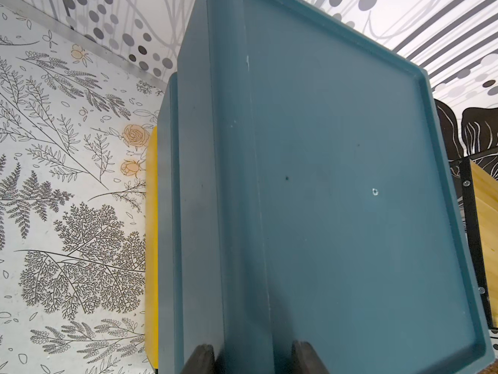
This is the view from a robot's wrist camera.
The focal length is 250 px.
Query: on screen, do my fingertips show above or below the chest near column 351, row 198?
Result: Below.
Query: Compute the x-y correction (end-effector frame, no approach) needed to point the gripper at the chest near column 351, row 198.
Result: Right: 5.7 cm, up: 3.1 cm.
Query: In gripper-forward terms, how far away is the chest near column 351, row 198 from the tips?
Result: 6.4 cm.
